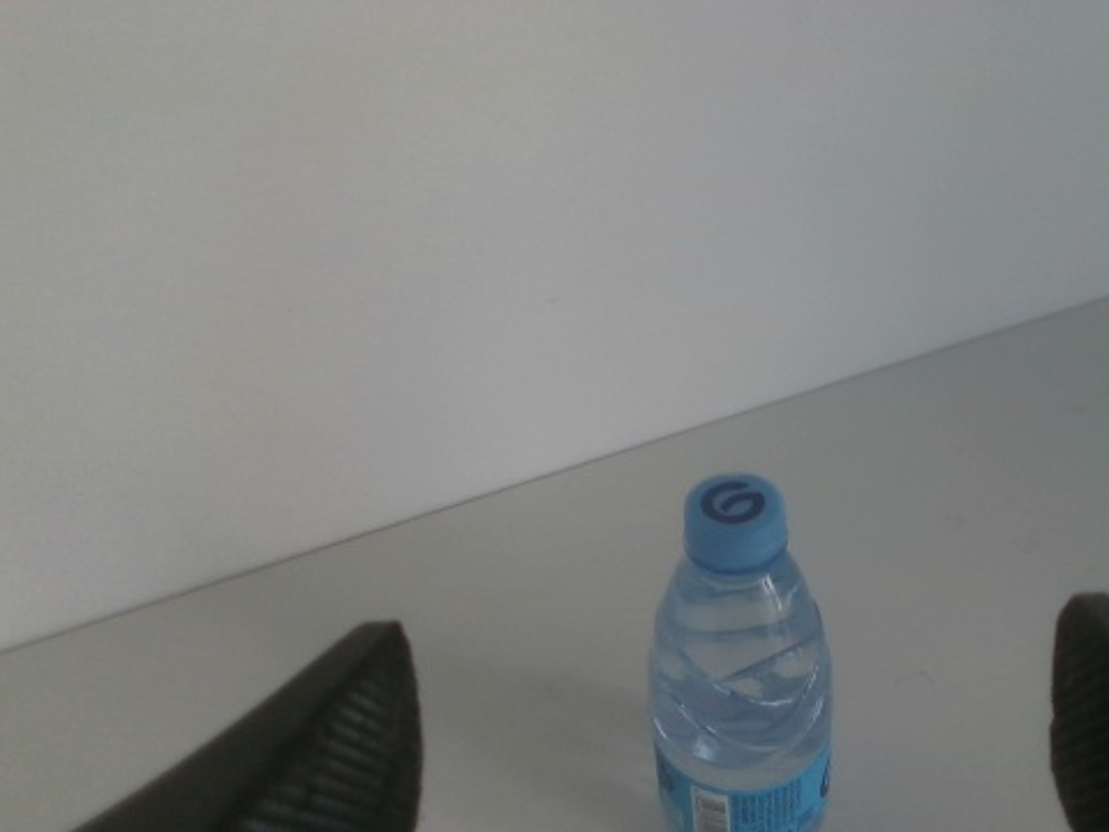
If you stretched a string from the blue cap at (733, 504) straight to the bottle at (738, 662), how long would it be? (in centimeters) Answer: Estimated: 5.0 centimeters.
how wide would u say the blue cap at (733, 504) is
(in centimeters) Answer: My estimate is 3.1 centimeters.
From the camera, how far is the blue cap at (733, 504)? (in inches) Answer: About 12.7 inches from the camera.
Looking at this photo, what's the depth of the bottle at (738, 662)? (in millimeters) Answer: Roughly 328 millimeters.
